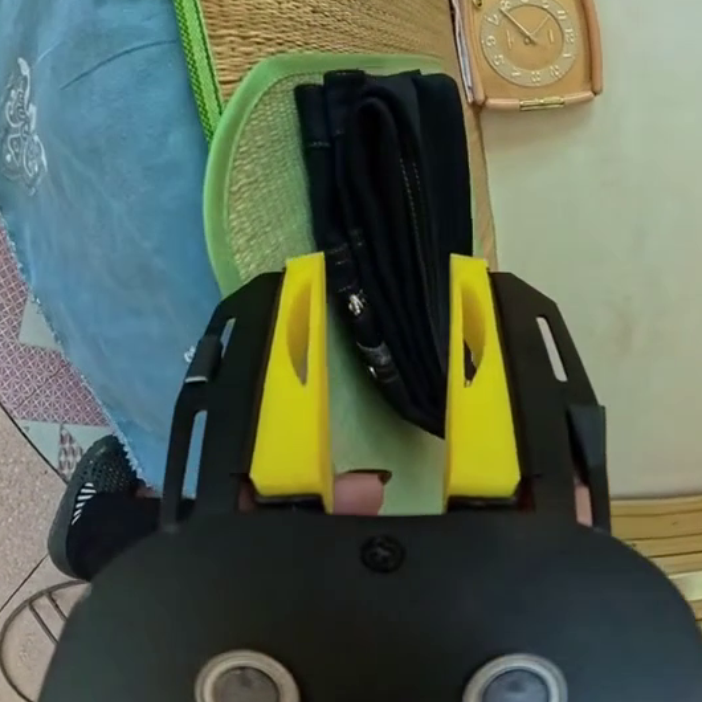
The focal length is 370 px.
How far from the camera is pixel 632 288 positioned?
123.4 centimetres

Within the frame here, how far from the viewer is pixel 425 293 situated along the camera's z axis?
0.304 metres

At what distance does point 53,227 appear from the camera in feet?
0.800

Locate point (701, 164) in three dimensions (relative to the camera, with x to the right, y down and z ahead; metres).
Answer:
(1.227, -0.582, 0.812)

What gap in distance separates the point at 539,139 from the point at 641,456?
1.926 meters

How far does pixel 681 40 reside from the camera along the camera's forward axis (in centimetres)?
58.6

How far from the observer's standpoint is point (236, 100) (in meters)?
0.192

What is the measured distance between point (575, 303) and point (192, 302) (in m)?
1.566

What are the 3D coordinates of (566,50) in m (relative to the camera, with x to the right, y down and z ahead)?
(0.665, -0.900, 0.770)

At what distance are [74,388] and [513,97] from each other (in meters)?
1.467

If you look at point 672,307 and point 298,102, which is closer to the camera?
point 298,102

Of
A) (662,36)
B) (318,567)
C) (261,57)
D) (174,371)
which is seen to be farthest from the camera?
(662,36)

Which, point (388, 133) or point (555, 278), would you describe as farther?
point (555, 278)

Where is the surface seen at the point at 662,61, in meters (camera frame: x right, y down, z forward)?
(1.007, -0.877, 0.667)

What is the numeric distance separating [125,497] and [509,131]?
1520mm

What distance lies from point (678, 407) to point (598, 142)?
1459 mm

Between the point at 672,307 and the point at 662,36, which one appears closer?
the point at 662,36

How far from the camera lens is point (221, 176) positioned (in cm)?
19.5

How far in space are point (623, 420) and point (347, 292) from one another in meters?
2.066

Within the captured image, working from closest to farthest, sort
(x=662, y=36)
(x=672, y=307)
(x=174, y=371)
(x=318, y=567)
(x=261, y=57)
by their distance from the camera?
(x=318, y=567), (x=261, y=57), (x=174, y=371), (x=662, y=36), (x=672, y=307)

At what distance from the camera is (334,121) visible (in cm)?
24.5

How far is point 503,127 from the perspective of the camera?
1.057m

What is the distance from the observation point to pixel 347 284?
0.296 metres
